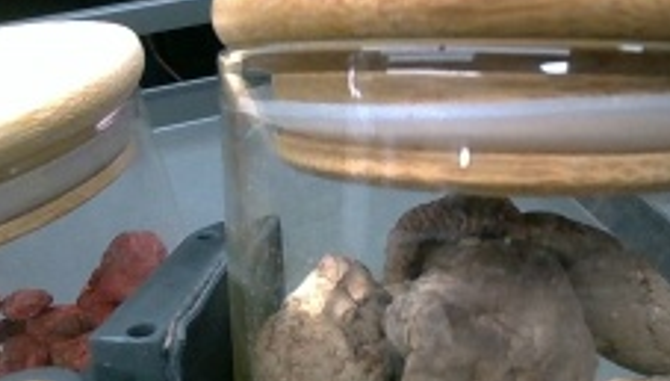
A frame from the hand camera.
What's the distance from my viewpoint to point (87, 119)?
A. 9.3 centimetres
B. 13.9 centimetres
A
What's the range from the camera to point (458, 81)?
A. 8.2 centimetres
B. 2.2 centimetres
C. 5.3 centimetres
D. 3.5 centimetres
C
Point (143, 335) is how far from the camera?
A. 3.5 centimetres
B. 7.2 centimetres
B
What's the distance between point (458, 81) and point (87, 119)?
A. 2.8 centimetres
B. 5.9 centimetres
B
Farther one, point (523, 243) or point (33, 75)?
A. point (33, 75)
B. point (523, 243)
A
